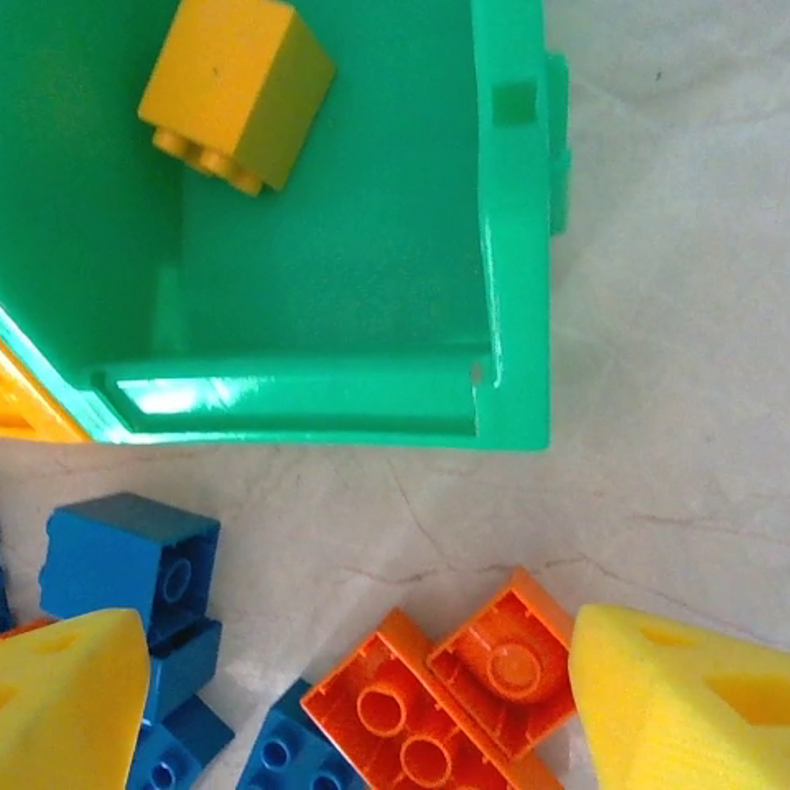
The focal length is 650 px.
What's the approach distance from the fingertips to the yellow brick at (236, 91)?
approx. 0.108 m
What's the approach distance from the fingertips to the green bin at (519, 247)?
approx. 0.033 m
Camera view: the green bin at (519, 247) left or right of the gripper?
right
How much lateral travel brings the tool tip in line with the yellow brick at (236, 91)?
left 0.029 m
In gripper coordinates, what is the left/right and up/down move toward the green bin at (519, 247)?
right 0.025 m, up 0.049 m
